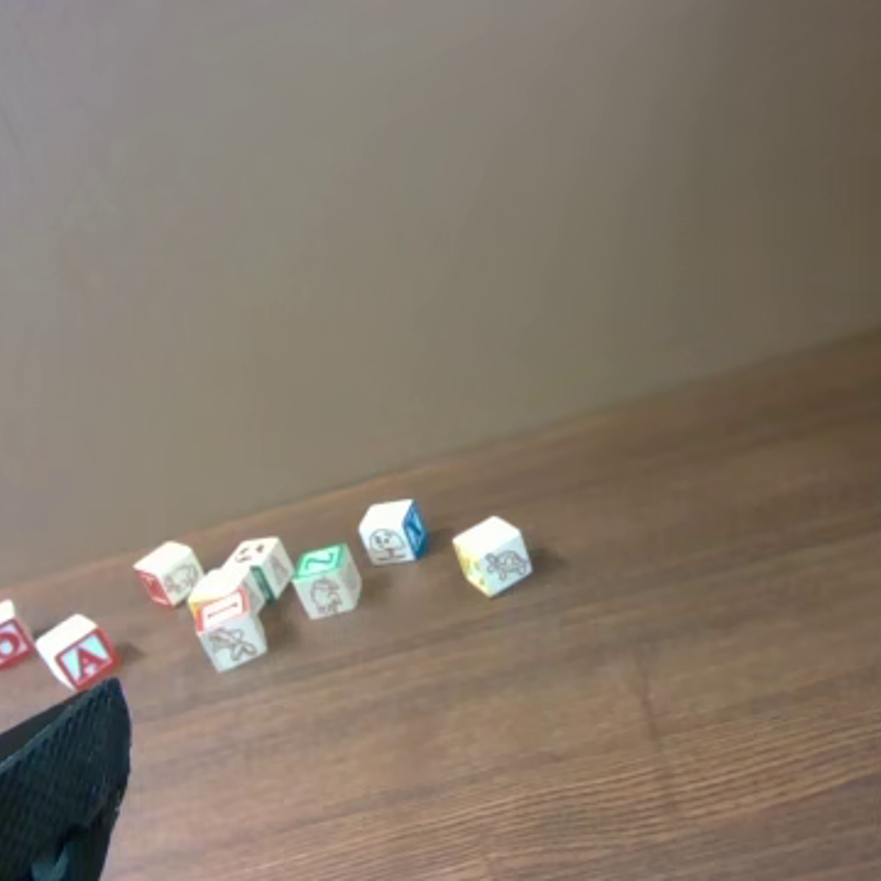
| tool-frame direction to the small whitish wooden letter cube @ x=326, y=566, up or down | down |
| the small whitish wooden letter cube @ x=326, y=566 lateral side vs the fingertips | left |
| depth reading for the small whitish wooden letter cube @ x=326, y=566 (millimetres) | 477 |
